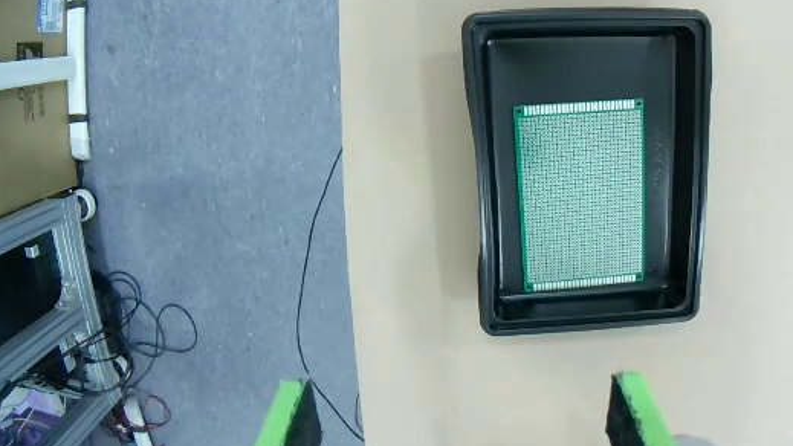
> Distance from the ESD tray seen at (x=585, y=22) to the green BCB seen at (x=582, y=194)?
about 4.2 in
> To pick up the green BCB seen at (x=582, y=194), how wide is it across?
about 3.1 in
